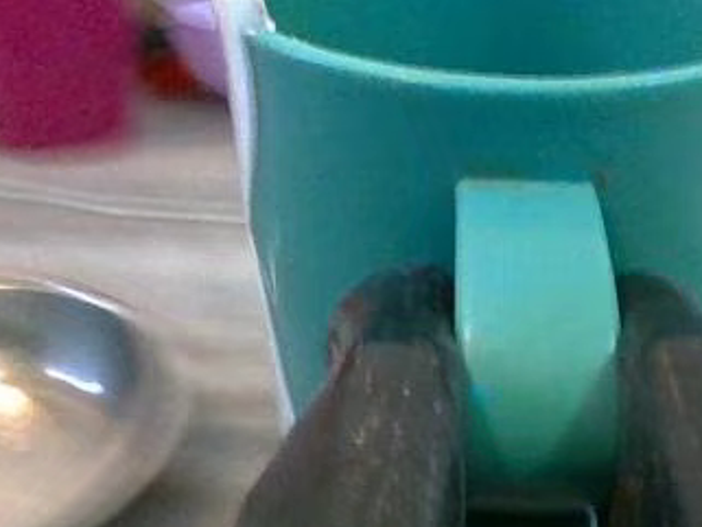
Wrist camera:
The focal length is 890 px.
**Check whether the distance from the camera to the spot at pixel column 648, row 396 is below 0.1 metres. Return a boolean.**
true

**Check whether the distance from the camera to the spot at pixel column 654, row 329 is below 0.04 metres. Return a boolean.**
false

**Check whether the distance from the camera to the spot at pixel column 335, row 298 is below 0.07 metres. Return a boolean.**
false

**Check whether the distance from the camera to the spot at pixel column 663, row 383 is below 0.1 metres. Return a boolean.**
true

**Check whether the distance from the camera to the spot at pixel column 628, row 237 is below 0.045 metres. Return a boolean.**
false

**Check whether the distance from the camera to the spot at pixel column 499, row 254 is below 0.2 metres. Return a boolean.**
true

